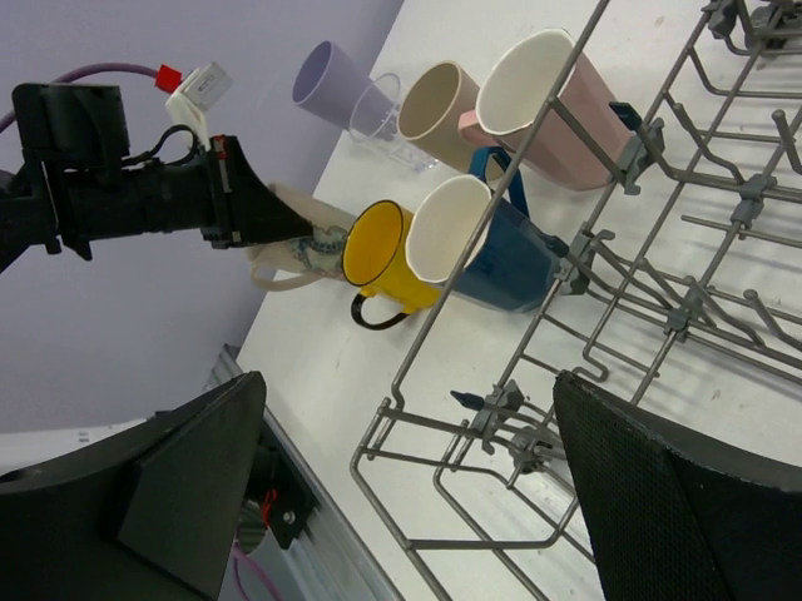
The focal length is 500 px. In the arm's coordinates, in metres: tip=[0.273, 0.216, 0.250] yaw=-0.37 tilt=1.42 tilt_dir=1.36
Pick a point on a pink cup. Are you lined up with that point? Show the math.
Pink cup: at (521, 78)
Where the gripper would land if it went straight down: (685, 462)
Offset right in the picture: about -0.019 m
Offset up in the picture: about 0.273 m
Picture right, in the arm's axes = (cos(yaw), sin(yaw)) = (cos(-0.37), sin(-0.37)) = (0.932, -0.362)
Picture up, in the arm's axes = (-sin(yaw), cos(yaw)) = (0.362, 0.932)
Move = offset right * picture right + offset up * picture up = -0.019 * (0.932, -0.362) + 0.273 * (0.362, 0.932) = (0.081, 0.261) m
New position = tip + move = (0.273, 0.216) + (0.081, 0.261) = (0.354, 0.477) m
Length of the move = sqrt(0.081^2 + 0.261^2) = 0.273 m
Lined up (within 0.02 m)? 0.273 >= 0.02, so no
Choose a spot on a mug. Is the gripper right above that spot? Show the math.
Mug: at (385, 222)
Where the gripper would land if it went straight down: (685, 462)
Offset right in the picture: about -0.196 m
Offset up in the picture: about 0.243 m
Picture right, in the arm's axes = (cos(yaw), sin(yaw)) = (cos(-0.37), sin(-0.37)) = (0.932, -0.362)
Picture up, in the arm's axes = (-sin(yaw), cos(yaw)) = (0.362, 0.932)
Move = offset right * picture right + offset up * picture up = -0.196 * (0.932, -0.362) + 0.243 * (0.362, 0.932) = (-0.095, 0.297) m
New position = tip + move = (0.273, 0.216) + (-0.095, 0.297) = (0.178, 0.513) m
Length of the move = sqrt((-0.095)^2 + 0.297^2) = 0.312 m
Lined up (within 0.02 m)? 0.312 >= 0.02, so no
